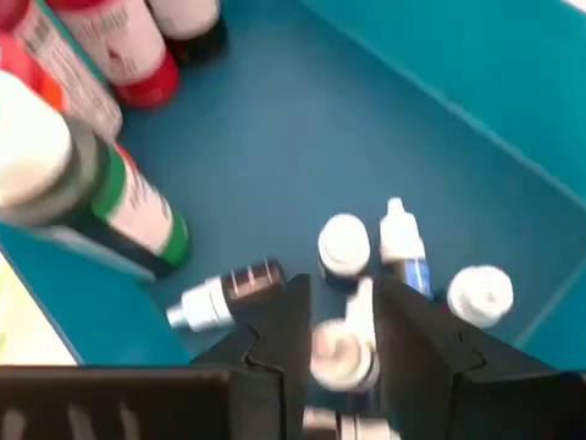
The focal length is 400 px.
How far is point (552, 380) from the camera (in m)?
0.039
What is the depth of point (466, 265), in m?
0.169
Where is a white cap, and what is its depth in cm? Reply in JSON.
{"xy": [481, 285], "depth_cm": 12.3}
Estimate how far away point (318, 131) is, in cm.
19.6
